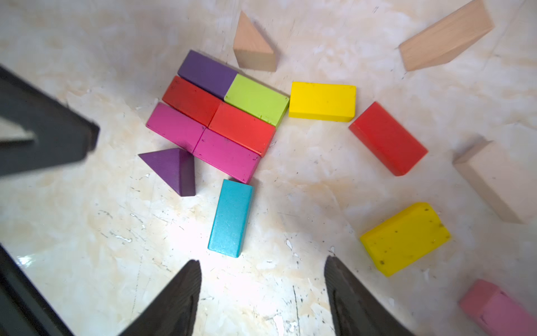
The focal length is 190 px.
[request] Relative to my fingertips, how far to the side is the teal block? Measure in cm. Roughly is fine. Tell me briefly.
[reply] 3cm to the left, more or less.
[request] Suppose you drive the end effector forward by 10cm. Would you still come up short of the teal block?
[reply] no
